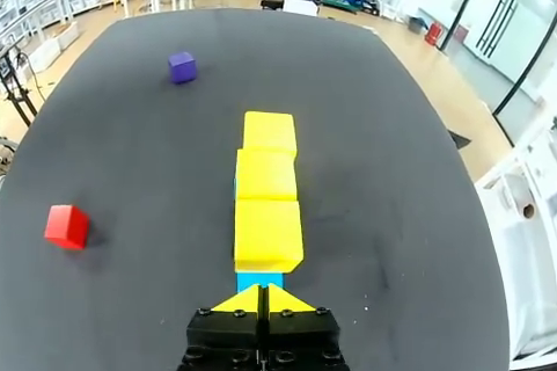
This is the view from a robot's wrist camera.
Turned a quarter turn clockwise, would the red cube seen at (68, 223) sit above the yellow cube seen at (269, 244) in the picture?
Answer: Yes.
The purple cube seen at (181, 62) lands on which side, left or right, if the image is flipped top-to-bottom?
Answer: Left.
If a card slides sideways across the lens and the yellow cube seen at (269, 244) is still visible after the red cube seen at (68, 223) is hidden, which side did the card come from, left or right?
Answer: Left.
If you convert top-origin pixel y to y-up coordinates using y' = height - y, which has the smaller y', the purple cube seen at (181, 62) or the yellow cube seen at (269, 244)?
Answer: The yellow cube.
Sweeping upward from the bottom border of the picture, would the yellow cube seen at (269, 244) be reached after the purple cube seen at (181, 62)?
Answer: No.
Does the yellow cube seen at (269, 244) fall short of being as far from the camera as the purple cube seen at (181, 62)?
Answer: Yes.
